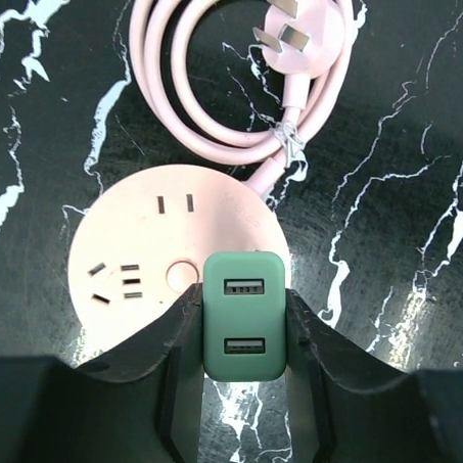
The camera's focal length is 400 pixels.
1. To move the plug near 302,38 onto the spot where the pink round socket near 144,240 is, which way and how far in camera left/right, up/down and forward/back? [mm] Count right and down and forward as positive.
-69, 88, 3
2. In the picture, is the pink round socket further left or further right than the green USB charger?
left
3. Picture-wise, does getting the green USB charger to the plug require moving it down or up?
up
4. Is the green USB charger narrow enough to grasp if the fingers open to 12 millimetres?
no
